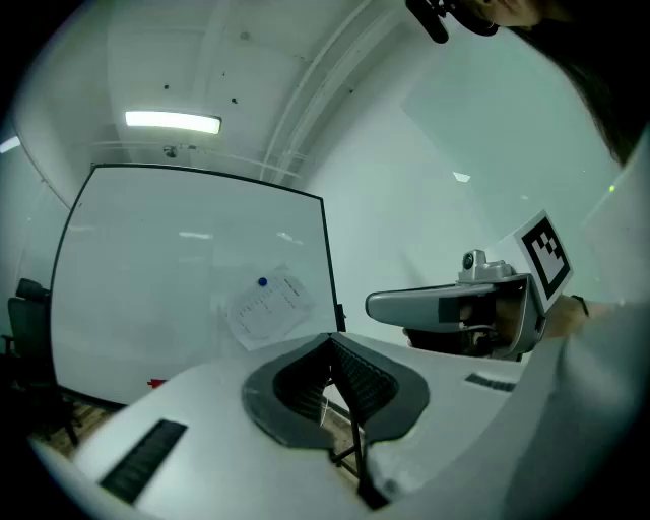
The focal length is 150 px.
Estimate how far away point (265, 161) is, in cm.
219.3
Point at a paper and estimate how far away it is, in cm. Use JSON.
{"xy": [267, 309], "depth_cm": 50.6}
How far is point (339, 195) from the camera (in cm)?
144.4
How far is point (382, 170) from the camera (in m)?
1.08
